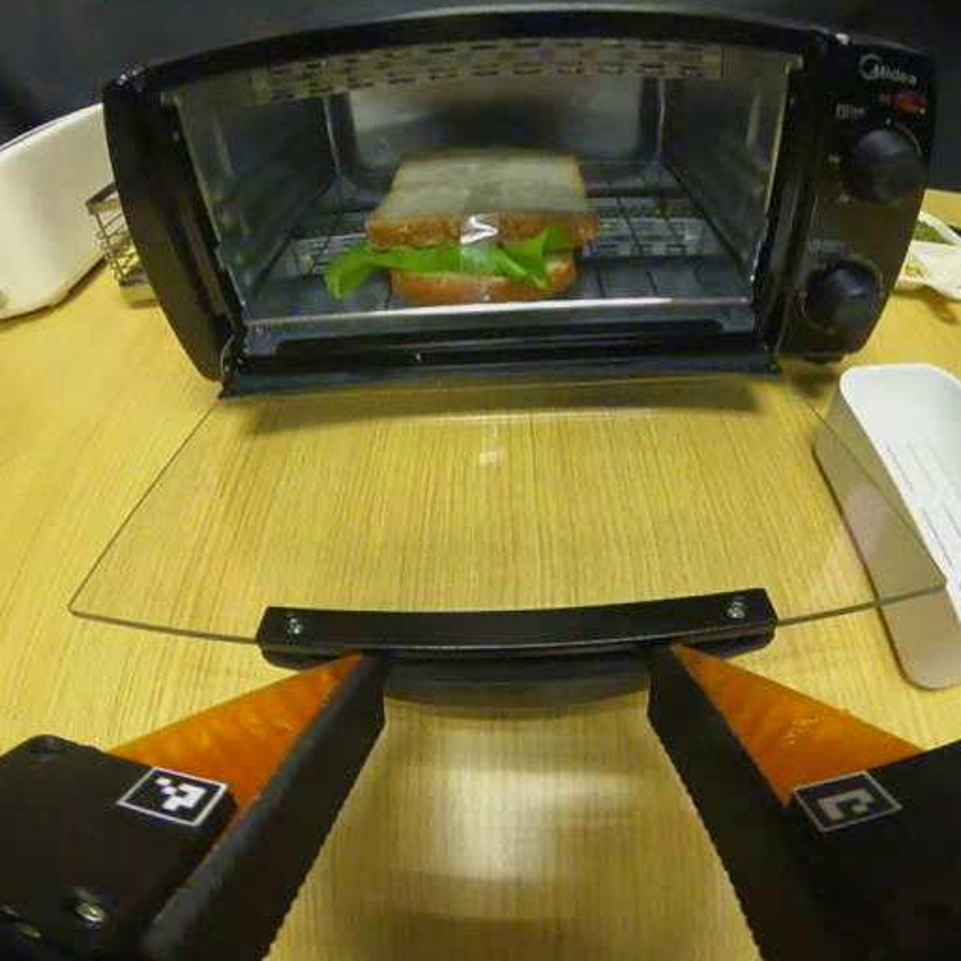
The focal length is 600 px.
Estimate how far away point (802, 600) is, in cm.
19.6
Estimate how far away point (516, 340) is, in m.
0.263
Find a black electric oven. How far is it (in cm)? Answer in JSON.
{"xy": [768, 225], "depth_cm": 22.3}
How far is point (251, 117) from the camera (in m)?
0.248
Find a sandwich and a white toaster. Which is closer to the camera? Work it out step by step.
Sandwich: at (486, 220), depth ≈ 24.8 cm
White toaster: at (36, 253), depth ≈ 34.2 cm
Depths: 24.8 < 34.2
Closer to the camera: sandwich
